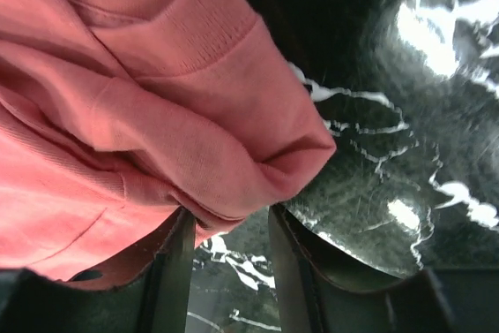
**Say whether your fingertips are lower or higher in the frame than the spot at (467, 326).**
higher

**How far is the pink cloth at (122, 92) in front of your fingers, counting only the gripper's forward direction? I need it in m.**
0.012 meters

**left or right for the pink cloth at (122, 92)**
left

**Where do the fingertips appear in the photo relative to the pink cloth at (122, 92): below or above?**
below

